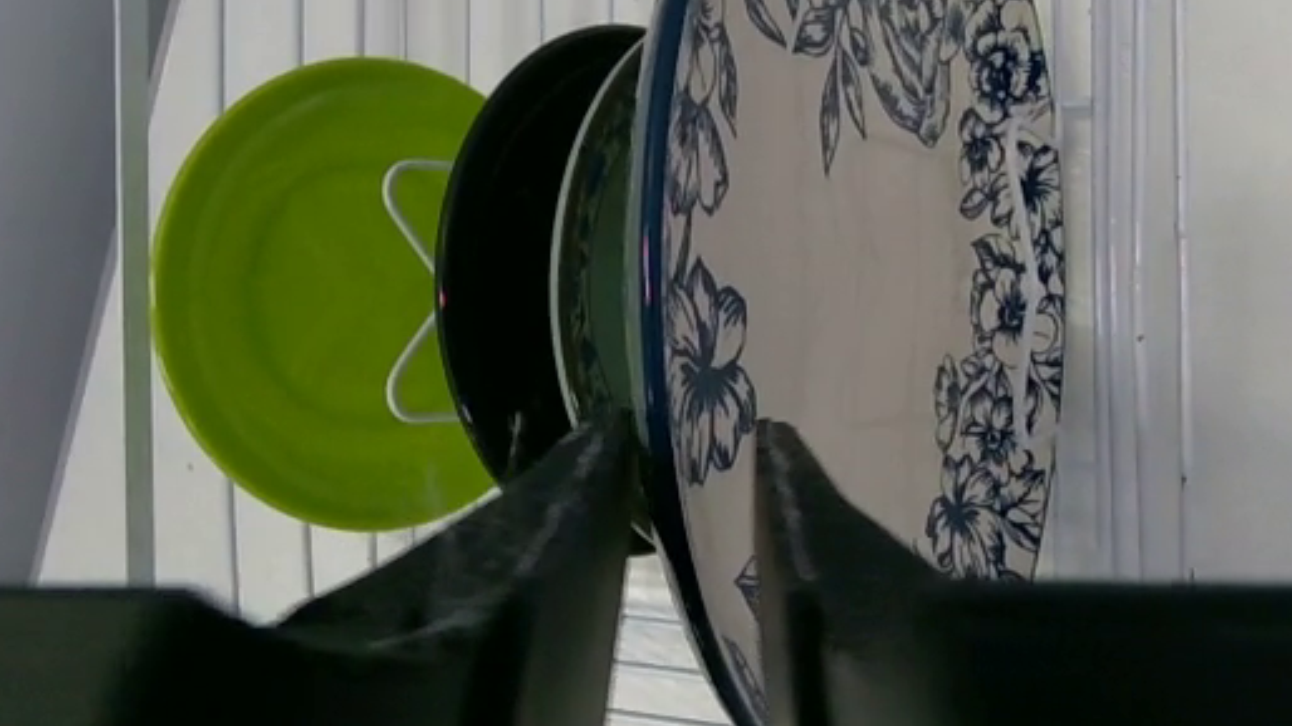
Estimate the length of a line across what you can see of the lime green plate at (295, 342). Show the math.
Real size ≈ 13.8 cm
Edges: (314, 67), (326, 524)
Apparent size = √((326 - 314)² + (524 - 67)²) = 457 px
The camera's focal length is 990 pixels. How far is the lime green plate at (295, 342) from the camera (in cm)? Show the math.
Distance from the camera = focal length · real size / apparent size = 990 · 13.8 / 457 = 29.9 cm
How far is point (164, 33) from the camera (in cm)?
46.2
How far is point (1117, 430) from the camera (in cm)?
31.5
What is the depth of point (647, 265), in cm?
13.8
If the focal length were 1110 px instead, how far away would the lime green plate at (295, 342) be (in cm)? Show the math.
Distance from the camera = focal length · real size / apparent size = 1110 · 13.8 / 457 = 33.5 cm
